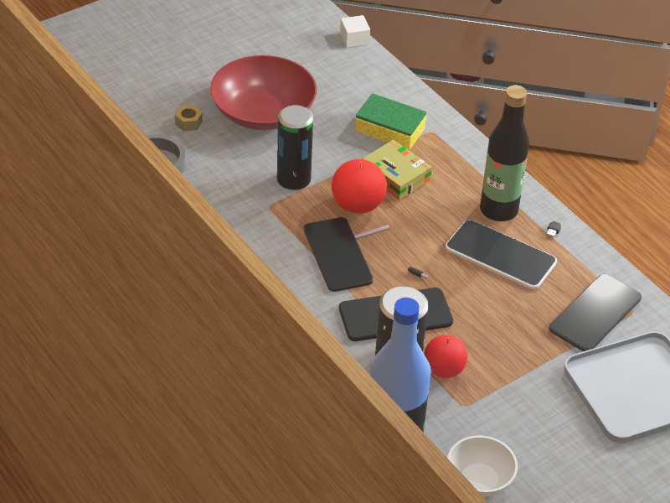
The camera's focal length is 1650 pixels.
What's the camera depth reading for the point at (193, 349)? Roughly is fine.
2.0 m
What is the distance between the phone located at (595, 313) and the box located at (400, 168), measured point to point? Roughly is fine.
0.4 m
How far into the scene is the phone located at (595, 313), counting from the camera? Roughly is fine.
2.4 m
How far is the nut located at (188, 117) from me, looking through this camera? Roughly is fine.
2.7 m
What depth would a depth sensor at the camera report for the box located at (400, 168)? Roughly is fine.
2.6 m
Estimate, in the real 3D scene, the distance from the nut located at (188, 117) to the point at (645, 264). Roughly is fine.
1.1 m
